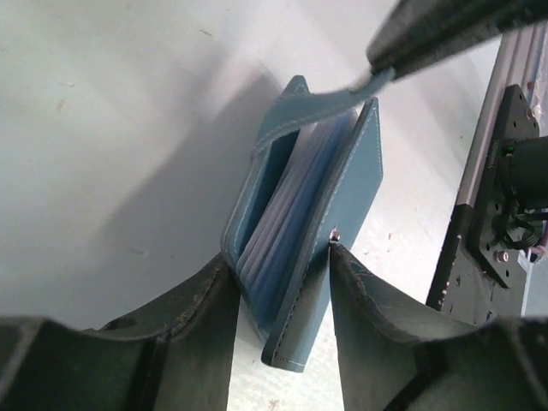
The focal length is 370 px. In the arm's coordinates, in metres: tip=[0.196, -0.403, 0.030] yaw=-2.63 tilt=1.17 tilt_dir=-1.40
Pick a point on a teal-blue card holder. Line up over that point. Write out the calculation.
Teal-blue card holder: pixel (309, 214)
Going straight down, the gripper lands at: (254, 252)
Error right in the image ≈ -0.009 m, ignoring height (the point only appears right of the landing spot because of the viewpoint)
Error up in the image ≈ 0.011 m
Image right, in the arm's axes = (cos(yaw), sin(yaw)) = (cos(-2.63), sin(-2.63)) = (-0.872, -0.490)
Image up, in the arm's axes = (-sin(yaw), cos(yaw)) = (0.490, -0.872)
Move = error right * image right + error up * image up = -0.009 * (-0.872, -0.490) + 0.011 * (0.490, -0.872) = (0.013, -0.005) m
New position = tip + move = (0.196, -0.403) + (0.013, -0.005) = (0.209, -0.408) m
Distance to move = sqrt(0.013^2 + (-0.005)^2) = 0.014 m
Lined up to begin with (within 0.02 m)? 0.014 < 0.02, so yes
